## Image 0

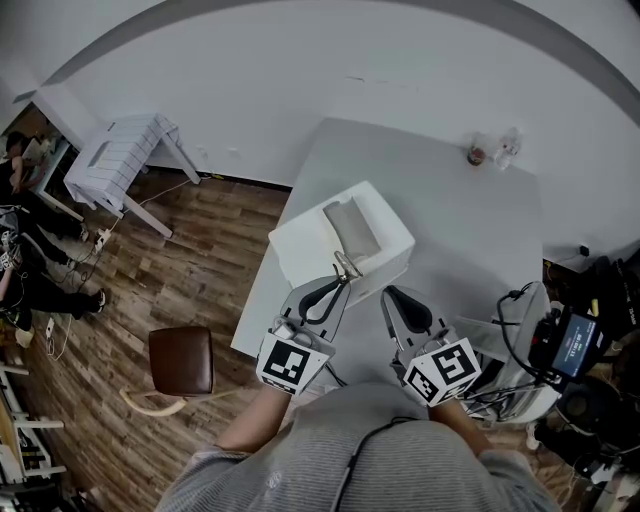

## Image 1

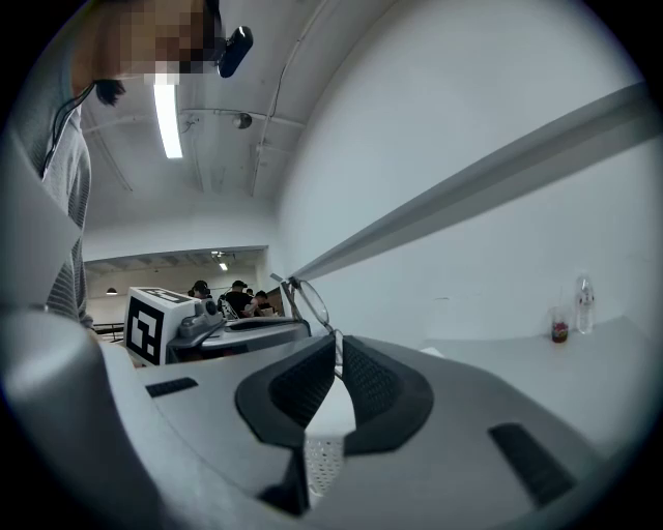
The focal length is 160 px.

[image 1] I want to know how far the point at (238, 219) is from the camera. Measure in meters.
2.90m

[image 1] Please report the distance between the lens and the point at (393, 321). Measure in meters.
1.02m

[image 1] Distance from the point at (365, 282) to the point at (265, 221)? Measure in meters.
2.81m

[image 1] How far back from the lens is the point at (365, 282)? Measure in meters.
1.25m

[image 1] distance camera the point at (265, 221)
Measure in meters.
3.19m

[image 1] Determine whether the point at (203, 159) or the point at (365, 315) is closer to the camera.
The point at (365, 315)

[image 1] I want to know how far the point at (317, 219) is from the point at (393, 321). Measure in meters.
1.21m

